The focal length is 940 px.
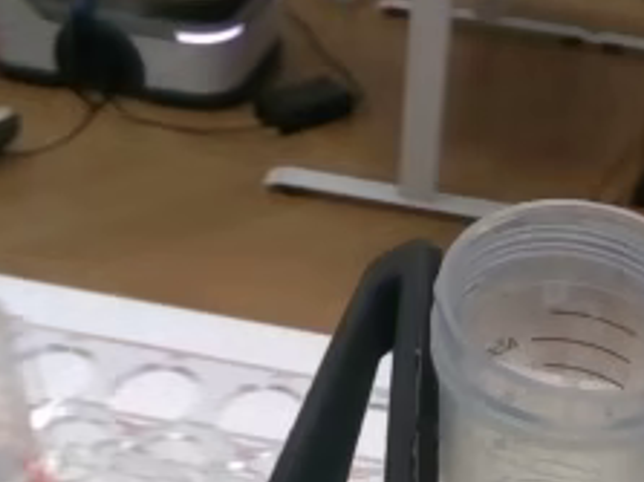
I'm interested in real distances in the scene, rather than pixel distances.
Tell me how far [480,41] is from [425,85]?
2.970 ft

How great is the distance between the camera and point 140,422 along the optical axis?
0.397 m

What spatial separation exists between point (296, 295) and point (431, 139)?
1.247ft

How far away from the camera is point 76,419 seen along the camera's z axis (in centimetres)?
40.2

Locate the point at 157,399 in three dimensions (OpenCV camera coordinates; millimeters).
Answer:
(-69, 69, 419)

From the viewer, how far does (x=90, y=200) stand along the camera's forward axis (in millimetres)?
1827

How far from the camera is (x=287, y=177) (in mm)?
1853

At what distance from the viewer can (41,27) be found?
2.131 meters

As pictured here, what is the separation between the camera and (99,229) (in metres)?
1.748

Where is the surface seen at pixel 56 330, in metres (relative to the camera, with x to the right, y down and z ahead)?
(-0.119, 0.042, 0.452)

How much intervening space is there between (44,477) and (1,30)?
79.53 inches

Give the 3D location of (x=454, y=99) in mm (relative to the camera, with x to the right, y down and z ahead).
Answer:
(317, -329, 2210)

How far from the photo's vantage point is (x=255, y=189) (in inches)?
73.35

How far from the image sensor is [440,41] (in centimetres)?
159.4

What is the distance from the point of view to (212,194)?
1.841 meters

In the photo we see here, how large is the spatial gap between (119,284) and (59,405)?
1231 mm
